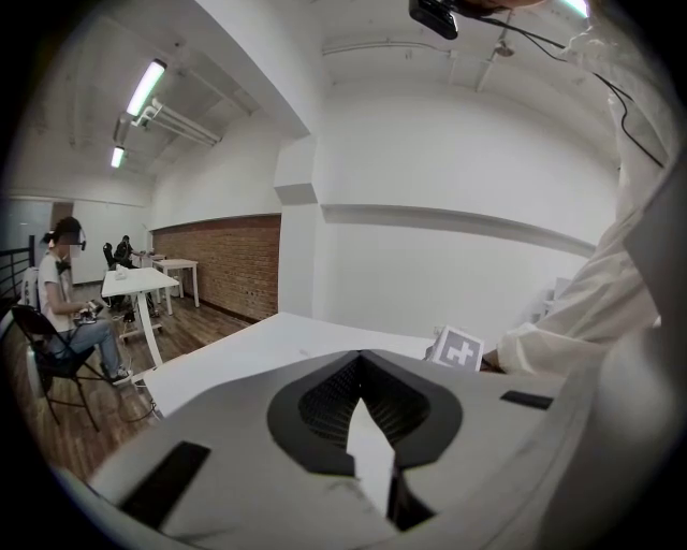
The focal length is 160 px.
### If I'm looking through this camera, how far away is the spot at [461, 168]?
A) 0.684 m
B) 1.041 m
B

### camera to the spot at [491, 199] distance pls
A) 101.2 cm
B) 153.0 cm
A

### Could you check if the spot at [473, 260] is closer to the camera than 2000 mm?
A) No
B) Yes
B

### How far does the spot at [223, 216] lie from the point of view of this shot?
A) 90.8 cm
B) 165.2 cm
B

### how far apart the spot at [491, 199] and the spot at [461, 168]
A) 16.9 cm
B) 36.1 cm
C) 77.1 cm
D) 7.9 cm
B

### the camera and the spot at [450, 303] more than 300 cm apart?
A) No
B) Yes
A

